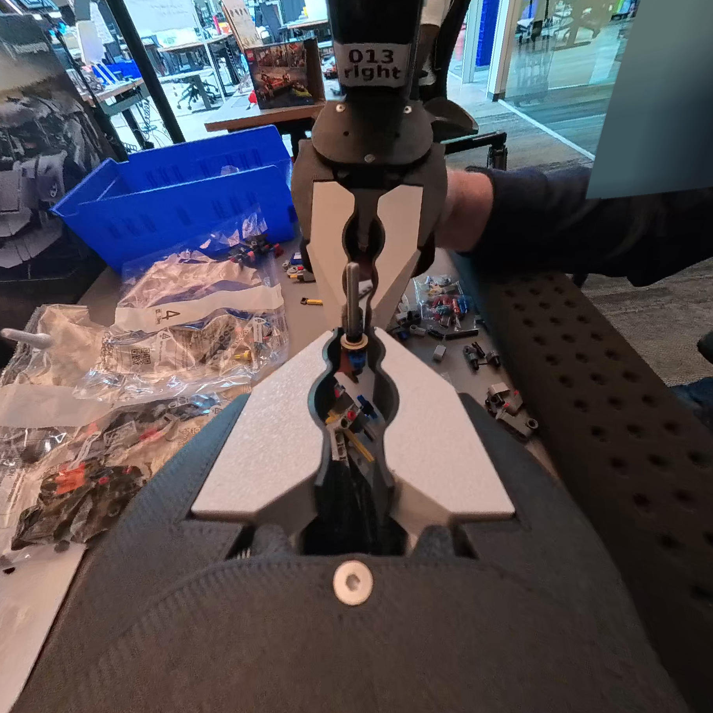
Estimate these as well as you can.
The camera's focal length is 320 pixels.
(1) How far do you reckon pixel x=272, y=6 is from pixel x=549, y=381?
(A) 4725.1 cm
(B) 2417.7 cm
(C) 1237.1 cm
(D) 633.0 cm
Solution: D
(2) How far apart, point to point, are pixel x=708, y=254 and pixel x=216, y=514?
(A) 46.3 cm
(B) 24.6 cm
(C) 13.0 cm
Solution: A
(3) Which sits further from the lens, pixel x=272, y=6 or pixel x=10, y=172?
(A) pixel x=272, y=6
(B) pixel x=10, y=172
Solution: A
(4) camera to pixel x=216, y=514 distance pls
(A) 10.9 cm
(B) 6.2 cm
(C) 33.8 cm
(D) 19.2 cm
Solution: B
